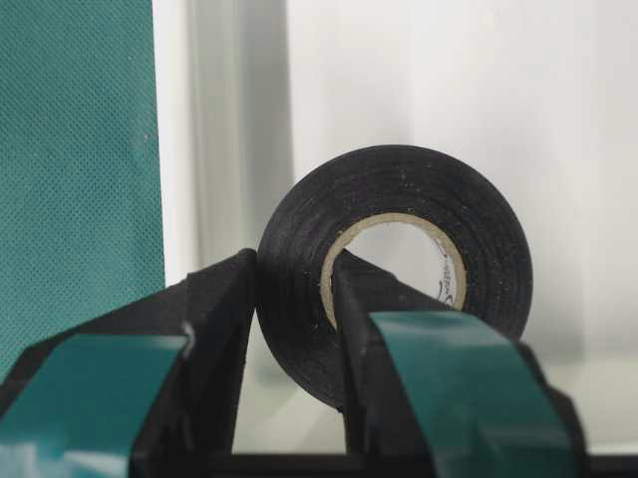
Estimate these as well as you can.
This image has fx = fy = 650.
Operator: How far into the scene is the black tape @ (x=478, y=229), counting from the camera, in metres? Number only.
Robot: 0.159
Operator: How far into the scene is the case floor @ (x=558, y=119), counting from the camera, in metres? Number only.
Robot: 0.227
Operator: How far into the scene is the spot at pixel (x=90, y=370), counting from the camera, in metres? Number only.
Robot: 0.081
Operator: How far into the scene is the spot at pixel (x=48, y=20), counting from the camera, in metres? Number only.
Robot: 0.207
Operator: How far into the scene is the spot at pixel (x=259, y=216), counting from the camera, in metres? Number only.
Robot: 0.217
